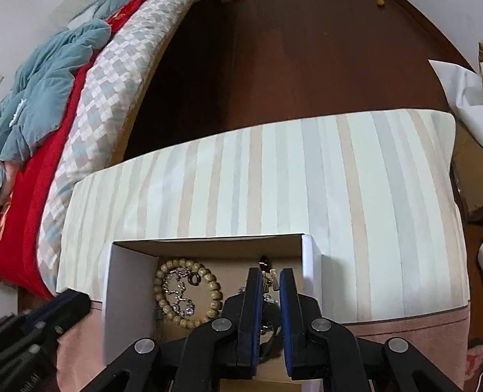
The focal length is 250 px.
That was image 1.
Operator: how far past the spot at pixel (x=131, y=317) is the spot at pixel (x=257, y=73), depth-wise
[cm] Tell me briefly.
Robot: 75.9 cm, approximately.
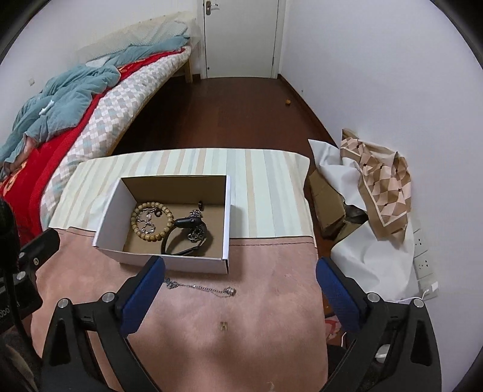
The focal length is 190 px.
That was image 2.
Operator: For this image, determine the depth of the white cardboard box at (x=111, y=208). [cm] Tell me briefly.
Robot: Depth: 21.7 cm.
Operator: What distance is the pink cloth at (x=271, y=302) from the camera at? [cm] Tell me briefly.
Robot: Roughly 21.5 cm from the viewpoint.
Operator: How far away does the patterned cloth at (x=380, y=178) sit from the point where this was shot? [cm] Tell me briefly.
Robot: Close to 51.9 cm.
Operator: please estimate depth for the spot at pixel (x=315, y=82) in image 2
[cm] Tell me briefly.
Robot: 105.2 cm or so.
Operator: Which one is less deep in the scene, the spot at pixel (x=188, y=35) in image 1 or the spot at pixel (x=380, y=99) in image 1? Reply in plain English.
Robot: The spot at pixel (x=380, y=99) in image 1, by the look of it.
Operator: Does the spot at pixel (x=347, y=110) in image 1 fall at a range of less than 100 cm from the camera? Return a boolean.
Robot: True
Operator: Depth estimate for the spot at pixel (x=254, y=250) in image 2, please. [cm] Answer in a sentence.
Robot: I'd estimate 25.5 cm.
